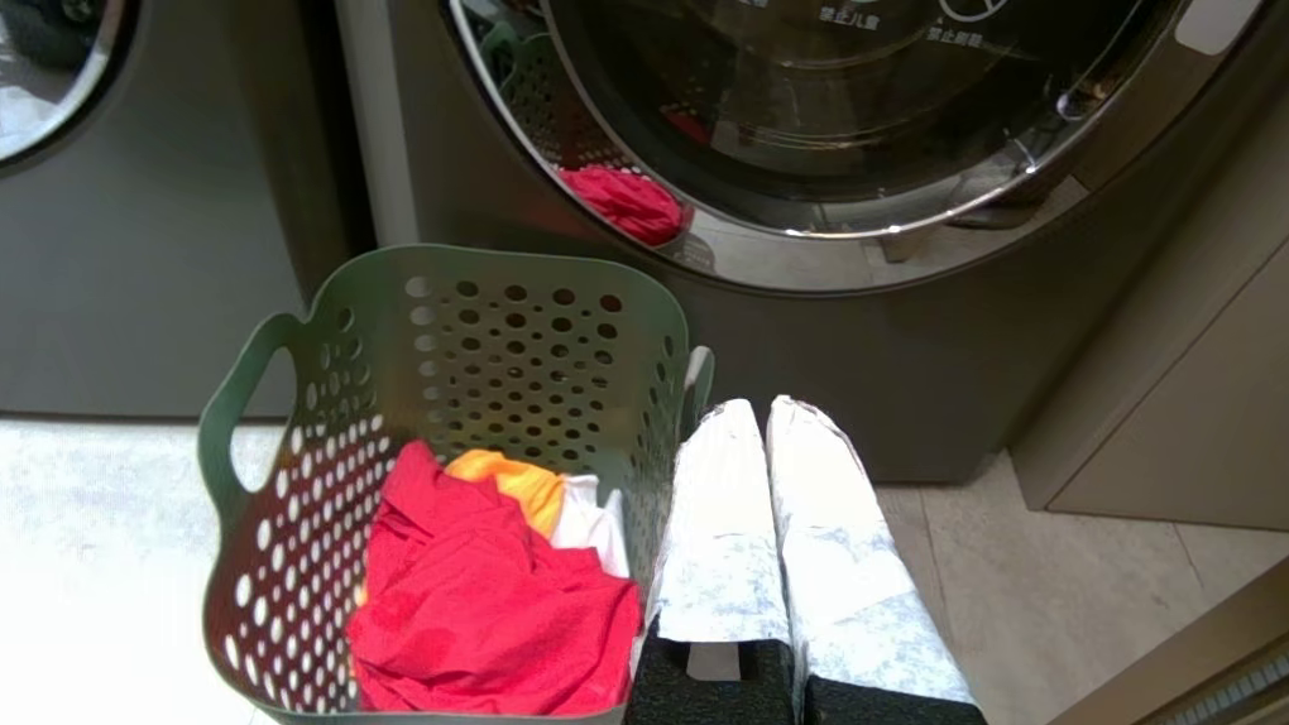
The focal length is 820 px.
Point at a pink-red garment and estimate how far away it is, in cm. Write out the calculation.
Position in the image: (638, 206)
Endpoints: (581, 168), (679, 233)
Apparent size = √((679 - 581)² + (233 - 168)²) = 118 px
True size ≈ 8.9 cm
Depth = focal length × true size / apparent size = 820 × 8.9 / 118 = 61.8 cm
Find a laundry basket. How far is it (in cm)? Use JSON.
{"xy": [465, 349], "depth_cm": 71.4}
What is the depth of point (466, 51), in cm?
53.9
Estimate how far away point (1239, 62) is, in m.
0.560
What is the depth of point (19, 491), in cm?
77.5
